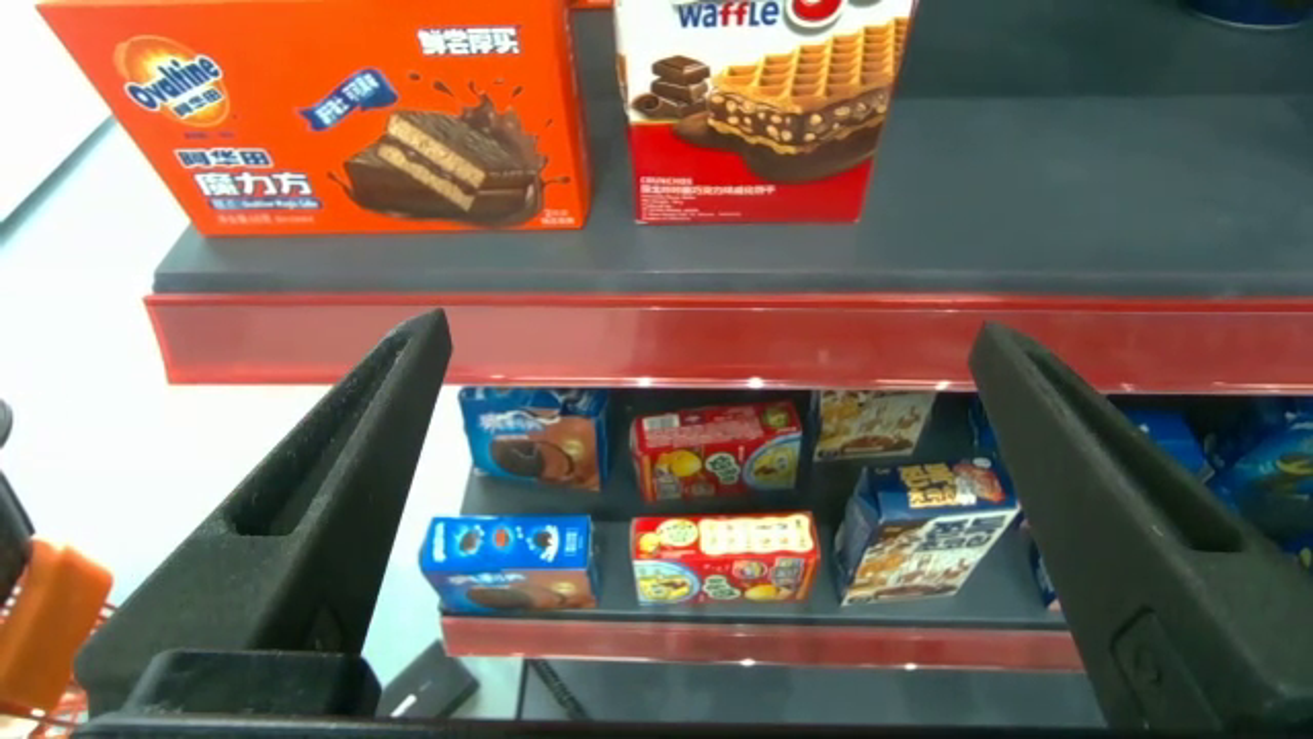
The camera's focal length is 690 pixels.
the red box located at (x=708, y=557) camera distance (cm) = 52.4
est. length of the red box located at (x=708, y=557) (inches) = 5.5
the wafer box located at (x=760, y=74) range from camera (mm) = 234
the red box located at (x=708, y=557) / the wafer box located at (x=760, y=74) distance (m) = 0.377
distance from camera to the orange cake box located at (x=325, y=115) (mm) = 250
